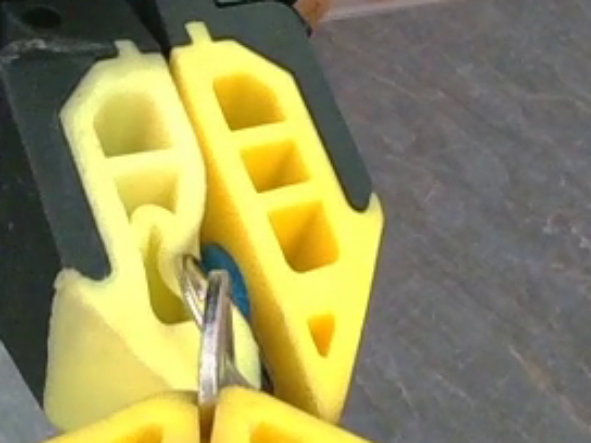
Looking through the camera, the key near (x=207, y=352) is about nine centimetres away.
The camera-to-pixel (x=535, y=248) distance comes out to sixty-two centimetres.
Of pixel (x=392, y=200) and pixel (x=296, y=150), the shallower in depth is pixel (x=296, y=150).
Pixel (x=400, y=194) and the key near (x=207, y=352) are fifty-five centimetres apart.
